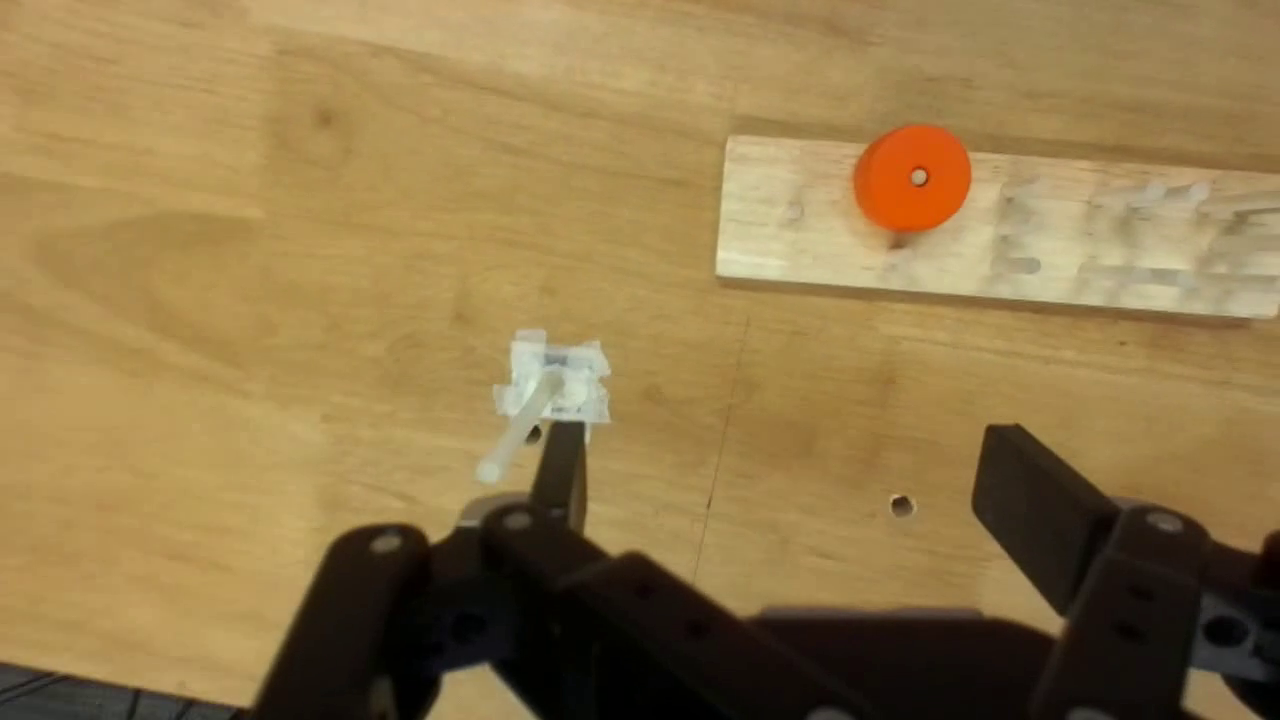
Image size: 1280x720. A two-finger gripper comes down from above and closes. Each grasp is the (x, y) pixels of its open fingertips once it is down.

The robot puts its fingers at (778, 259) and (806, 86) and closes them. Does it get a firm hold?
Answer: No

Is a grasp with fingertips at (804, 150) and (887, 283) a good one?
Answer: No

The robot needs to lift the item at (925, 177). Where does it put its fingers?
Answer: [[858, 119], [933, 257]]

